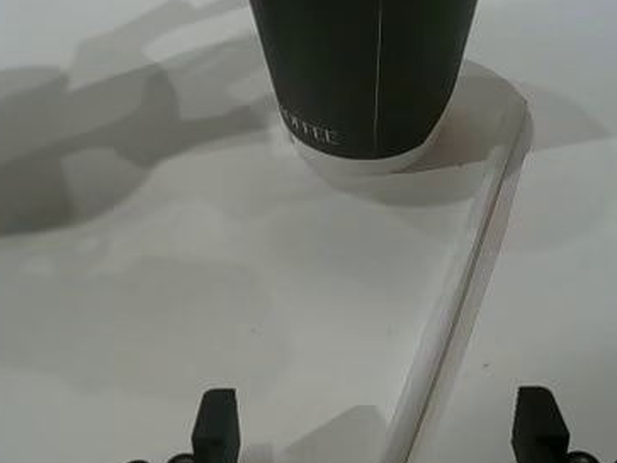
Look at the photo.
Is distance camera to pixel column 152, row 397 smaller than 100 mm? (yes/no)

No

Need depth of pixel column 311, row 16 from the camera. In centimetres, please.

19.8

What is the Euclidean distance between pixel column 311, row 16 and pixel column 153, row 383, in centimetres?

12.3

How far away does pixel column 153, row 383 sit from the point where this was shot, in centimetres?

21.4

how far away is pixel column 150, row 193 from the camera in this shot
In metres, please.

0.266

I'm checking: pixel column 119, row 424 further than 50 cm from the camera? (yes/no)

No

